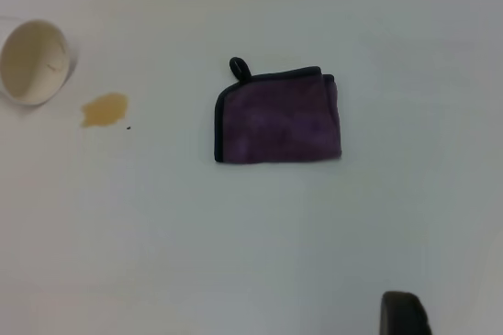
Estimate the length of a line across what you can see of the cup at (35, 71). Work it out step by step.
True size: about 8.9 cm
Edges: (35, 19), (35, 105)
Size in pixels = 105 - 19 = 86 px
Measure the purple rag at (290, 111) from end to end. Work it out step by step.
True size: about 12.7 cm
Edges: (215, 111), (337, 111)
Size in pixels = 337 - 215 = 122 px
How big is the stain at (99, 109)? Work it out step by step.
True size: about 4.7 cm
Edges: (82, 111), (127, 108)
Size in pixels = sqrt((127 - 82)^2 + (111 - 108)^2) = 45 px
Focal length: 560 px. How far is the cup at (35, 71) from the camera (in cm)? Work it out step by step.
Distance = focal length * true size / size in pixels = 560 * 8.9 / 86 = 58.0 cm
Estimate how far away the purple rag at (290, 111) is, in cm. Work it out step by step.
Distance = focal length * true size / size in pixels = 560 * 12.7 / 122 = 58.3 cm
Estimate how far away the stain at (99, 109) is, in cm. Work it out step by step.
Distance = focal length * true size / size in pixels = 560 * 4.7 / 45 = 58.5 cm
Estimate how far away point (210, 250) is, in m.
0.508
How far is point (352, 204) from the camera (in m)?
0.534
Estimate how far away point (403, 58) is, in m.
0.636
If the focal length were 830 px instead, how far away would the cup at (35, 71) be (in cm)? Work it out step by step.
Distance = focal length * true size / size in pixels = 830 * 8.9 / 86 = 85.9 cm
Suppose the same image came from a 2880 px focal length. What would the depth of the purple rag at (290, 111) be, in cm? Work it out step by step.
Distance = focal length * true size / size in pixels = 2880 * 12.7 / 122 = 299.8 cm
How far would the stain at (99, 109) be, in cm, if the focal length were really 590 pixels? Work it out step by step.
Distance = focal length * true size / size in pixels = 590 * 4.7 / 45 = 61.6 cm
